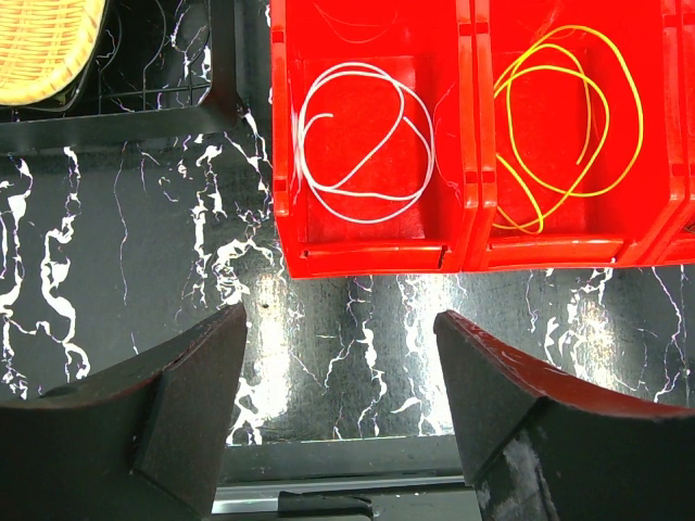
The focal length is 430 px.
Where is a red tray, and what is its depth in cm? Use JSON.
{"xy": [418, 42], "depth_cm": 30.3}
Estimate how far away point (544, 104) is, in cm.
31.9
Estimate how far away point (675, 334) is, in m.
0.322
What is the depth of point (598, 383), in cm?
32.3
